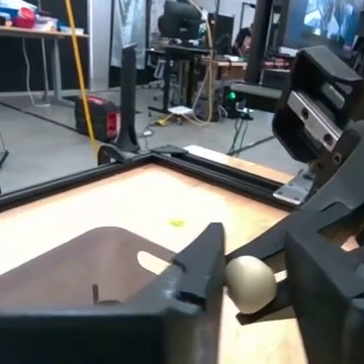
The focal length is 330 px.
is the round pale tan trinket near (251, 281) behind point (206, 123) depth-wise no
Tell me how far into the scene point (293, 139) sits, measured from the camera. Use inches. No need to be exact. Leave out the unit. 7
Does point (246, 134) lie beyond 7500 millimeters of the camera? no
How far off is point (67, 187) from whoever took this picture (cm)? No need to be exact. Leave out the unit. 57
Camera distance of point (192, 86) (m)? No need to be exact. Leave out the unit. 4.20
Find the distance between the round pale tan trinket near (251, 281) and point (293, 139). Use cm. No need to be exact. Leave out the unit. 11
